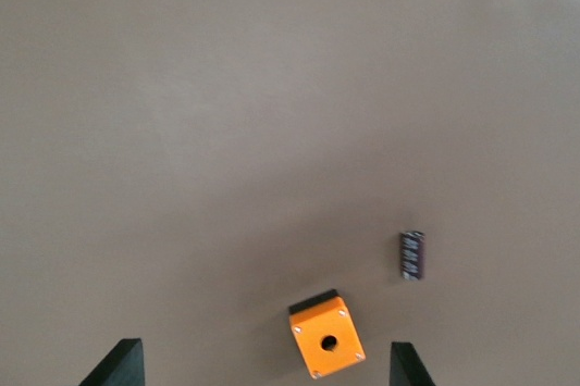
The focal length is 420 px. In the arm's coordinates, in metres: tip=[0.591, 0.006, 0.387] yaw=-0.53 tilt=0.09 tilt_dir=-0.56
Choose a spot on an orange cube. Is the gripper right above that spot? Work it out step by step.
Orange cube: pixel (326, 338)
Going straight down, the gripper lands at: (261, 210)
Gap right in the image ≈ 0.079 m
Gap up in the image ≈ -0.162 m
Image right, in the arm's axes = (cos(yaw), sin(yaw)) = (cos(-0.53), sin(-0.53)) = (0.863, -0.506)
Image up, in the arm's axes = (-sin(yaw), cos(yaw)) = (0.506, 0.863)
Move = gap right * image right + gap up * image up = 0.079 * (0.863, -0.506) + (-0.162) * (0.506, 0.863) = (-0.014, -0.180) m
Target = tip + move = (0.591, 0.006) + (-0.014, -0.180) = (0.577, -0.174) m
Length of the move = sqrt((-0.014)^2 + (-0.180)^2) = 0.181 m
Lined up (within 0.02 m)? 0.181 >= 0.02, so no
